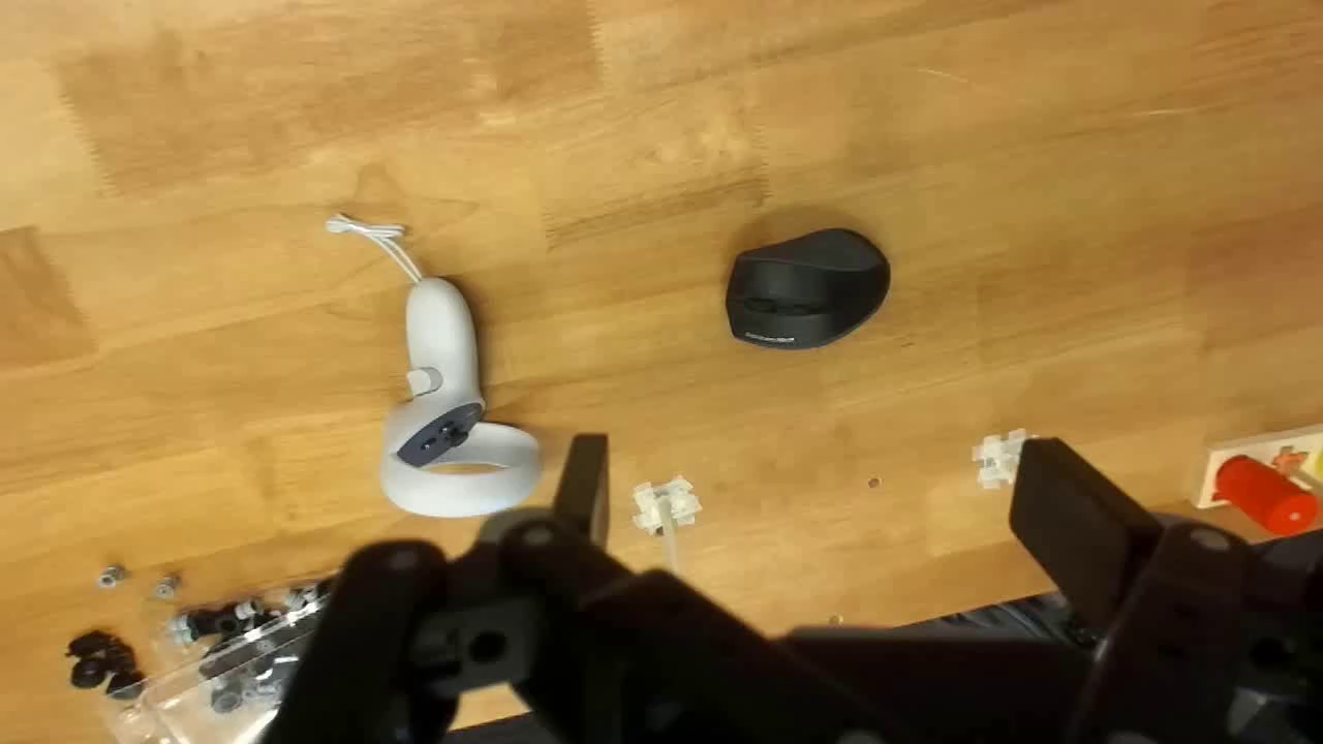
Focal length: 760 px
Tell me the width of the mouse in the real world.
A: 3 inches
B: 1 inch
A
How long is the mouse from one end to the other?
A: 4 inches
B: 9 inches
A
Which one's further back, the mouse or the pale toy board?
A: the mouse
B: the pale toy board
B
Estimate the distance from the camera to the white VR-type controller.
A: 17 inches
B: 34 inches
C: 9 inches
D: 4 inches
A
